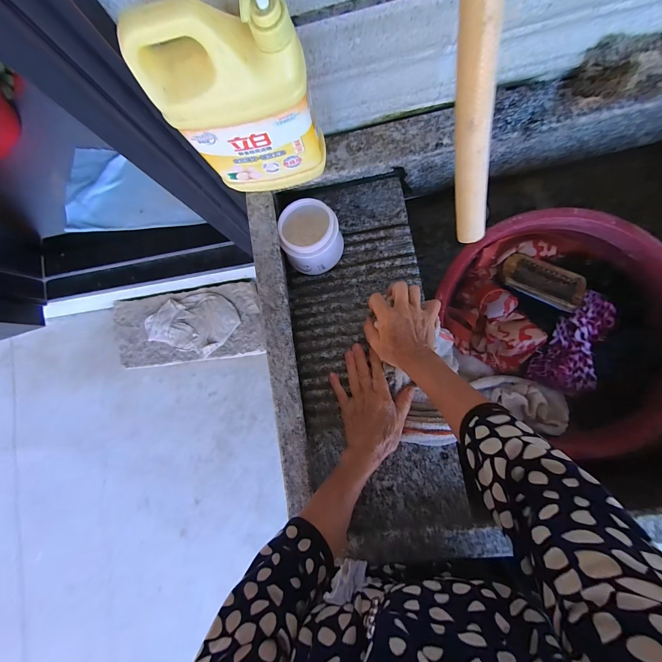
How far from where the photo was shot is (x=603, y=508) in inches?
8.82

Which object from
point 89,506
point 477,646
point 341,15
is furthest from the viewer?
point 89,506

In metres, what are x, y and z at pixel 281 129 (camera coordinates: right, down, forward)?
(-0.053, -0.214, 0.321)

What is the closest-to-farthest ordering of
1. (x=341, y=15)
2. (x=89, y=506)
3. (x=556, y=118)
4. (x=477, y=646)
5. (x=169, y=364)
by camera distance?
(x=477, y=646), (x=341, y=15), (x=556, y=118), (x=169, y=364), (x=89, y=506)

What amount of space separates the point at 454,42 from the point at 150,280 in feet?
3.618

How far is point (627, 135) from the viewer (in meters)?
0.529

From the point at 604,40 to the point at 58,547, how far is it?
2231 millimetres

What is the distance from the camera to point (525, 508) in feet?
0.845

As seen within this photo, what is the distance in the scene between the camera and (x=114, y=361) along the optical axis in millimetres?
1277

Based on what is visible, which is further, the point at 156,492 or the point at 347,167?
the point at 156,492

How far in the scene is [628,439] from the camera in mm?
448

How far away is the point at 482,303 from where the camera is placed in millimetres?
504

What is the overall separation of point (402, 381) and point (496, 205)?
1.504 feet

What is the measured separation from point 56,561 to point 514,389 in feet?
6.472

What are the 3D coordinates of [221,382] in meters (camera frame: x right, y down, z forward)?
(-0.449, 0.212, 1.240)

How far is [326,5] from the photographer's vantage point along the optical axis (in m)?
0.287

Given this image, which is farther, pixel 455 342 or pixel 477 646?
pixel 455 342

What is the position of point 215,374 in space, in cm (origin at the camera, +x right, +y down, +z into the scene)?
(-47.6, 17.8, 124.1)

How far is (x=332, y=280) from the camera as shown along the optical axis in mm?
514

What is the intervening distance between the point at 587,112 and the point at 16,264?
1.936 m

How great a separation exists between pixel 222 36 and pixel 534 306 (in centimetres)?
54.0

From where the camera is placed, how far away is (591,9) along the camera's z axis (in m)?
0.315

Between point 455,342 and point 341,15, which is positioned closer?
point 341,15
